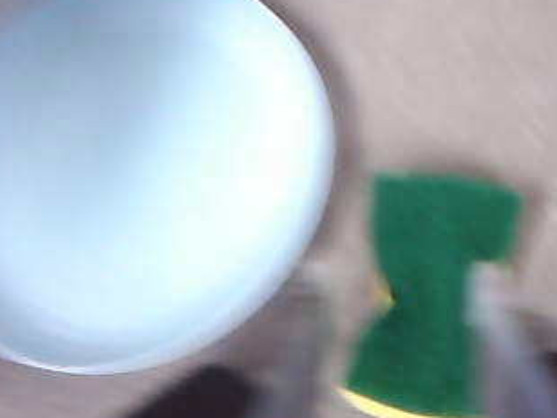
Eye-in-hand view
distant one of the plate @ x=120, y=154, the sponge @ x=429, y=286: The plate.
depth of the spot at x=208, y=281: 39.0 centimetres.
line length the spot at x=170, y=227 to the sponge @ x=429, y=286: 13.1 centimetres.
